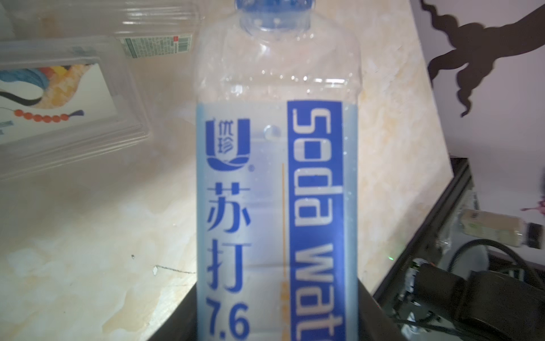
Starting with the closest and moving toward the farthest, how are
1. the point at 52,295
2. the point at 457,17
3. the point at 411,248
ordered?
the point at 52,295
the point at 411,248
the point at 457,17

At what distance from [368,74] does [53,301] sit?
0.405 meters

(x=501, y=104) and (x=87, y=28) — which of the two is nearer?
(x=87, y=28)

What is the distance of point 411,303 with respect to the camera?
313mm

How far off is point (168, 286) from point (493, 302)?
14.73 inches

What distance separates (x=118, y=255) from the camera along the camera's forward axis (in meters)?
0.151

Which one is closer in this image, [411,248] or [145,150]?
[145,150]

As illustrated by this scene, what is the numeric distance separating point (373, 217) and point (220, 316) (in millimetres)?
301

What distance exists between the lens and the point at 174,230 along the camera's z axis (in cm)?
16.9

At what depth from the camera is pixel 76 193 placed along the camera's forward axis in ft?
0.458

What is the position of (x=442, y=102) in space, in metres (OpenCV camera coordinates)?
(0.390, -0.131, 0.445)

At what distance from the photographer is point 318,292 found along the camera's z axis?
0.051 metres

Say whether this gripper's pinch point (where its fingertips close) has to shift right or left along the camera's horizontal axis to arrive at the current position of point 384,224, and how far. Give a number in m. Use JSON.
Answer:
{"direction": "right", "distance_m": 0.179}

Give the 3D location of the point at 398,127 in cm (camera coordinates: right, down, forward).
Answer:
(21.3, -5.7, 33.0)

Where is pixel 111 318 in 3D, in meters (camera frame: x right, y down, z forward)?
(-0.128, 0.114, 0.149)

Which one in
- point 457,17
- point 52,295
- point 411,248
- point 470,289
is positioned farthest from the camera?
point 457,17

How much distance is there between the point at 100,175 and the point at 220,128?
15.2 centimetres

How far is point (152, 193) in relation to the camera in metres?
0.161

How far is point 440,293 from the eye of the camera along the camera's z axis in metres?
0.281

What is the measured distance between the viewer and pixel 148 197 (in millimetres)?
160

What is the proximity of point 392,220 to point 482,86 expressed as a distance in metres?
0.324

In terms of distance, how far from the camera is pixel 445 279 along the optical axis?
0.289 meters

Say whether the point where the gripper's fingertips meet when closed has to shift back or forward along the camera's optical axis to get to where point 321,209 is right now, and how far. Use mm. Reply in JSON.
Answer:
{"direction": "back", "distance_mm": 42}

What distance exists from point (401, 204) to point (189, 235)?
34.0cm

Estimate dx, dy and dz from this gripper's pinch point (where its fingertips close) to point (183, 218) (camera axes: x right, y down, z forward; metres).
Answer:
(-0.083, -0.003, 0.079)

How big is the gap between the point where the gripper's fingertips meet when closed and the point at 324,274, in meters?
0.050
